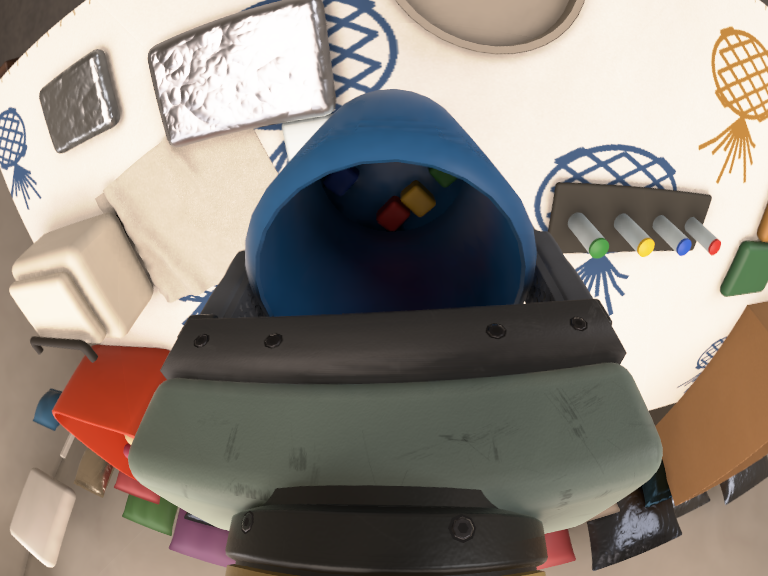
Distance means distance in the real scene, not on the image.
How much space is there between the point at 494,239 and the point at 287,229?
97 mm

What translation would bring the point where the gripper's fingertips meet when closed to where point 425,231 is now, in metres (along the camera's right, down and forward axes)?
(0.025, -0.009, 0.069)

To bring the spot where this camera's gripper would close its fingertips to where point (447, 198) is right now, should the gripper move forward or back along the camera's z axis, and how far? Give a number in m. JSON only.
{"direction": "forward", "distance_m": 0.063}

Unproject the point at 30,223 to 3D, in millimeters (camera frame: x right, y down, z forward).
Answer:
(-738, -135, 418)

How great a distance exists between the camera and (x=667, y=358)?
62.9cm

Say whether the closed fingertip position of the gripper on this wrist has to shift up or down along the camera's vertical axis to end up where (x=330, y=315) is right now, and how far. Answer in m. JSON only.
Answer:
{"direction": "down", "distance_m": 0.037}

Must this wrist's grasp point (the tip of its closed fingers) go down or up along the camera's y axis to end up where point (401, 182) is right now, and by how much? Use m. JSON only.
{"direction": "up", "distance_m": 0.040}

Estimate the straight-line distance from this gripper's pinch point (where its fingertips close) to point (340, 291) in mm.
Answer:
45

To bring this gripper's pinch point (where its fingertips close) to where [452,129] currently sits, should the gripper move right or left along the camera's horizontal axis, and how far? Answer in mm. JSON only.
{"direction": "right", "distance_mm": 20}

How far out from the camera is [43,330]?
37.9cm

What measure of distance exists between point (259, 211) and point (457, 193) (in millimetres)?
158

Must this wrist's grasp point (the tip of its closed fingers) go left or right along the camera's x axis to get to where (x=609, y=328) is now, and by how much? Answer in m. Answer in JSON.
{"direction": "right", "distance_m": 0.049}

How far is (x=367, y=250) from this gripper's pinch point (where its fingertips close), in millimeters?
59

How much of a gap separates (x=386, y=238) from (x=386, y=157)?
0.496 feet

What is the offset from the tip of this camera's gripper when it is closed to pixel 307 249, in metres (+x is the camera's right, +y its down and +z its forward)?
(-0.044, 0.010, 0.013)

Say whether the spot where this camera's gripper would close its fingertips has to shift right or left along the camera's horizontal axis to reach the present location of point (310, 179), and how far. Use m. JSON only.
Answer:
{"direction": "left", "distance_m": 0.024}

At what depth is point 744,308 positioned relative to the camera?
521 mm

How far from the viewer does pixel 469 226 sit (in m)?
0.188

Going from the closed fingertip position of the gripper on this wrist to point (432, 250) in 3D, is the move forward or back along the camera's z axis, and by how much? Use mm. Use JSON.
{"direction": "forward", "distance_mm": 48}

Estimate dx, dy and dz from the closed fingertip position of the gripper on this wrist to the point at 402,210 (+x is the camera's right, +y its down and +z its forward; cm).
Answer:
(0.8, -2.0, 5.4)
